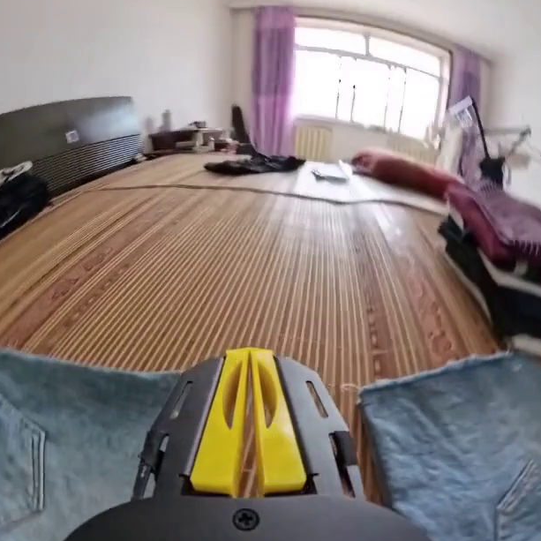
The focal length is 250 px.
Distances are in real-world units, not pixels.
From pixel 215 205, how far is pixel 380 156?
1.089m

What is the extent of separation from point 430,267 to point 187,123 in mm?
3433

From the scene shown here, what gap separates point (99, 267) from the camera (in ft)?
1.631

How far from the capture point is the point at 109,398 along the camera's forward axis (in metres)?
0.232

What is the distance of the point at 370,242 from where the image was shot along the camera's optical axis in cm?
65.6

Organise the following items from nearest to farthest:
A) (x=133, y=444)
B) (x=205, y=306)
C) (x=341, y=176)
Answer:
(x=133, y=444) < (x=205, y=306) < (x=341, y=176)

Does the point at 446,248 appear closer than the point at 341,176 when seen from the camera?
Yes

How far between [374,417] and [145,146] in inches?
114.35

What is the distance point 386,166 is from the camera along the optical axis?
4.285 ft

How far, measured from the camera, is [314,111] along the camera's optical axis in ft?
13.716

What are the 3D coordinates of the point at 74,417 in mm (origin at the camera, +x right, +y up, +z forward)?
(-236, -165, 204)

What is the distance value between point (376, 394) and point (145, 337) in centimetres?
34.0

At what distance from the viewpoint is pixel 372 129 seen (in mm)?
4131

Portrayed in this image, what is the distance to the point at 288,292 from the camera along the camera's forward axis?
46.7cm

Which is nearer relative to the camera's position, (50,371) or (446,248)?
(50,371)

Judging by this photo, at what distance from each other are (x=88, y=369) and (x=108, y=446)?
0.108 metres

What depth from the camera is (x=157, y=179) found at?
3.914 ft

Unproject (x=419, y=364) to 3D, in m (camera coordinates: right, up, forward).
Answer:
(0.224, -0.129, 0.315)

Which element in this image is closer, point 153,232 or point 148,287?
point 148,287

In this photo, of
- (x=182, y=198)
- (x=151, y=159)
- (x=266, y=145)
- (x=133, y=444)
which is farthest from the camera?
(x=266, y=145)

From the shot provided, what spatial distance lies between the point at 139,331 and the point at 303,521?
0.383 m

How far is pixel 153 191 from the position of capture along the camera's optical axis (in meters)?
1.010

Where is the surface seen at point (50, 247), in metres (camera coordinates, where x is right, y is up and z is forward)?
(-0.662, 0.105, 0.584)
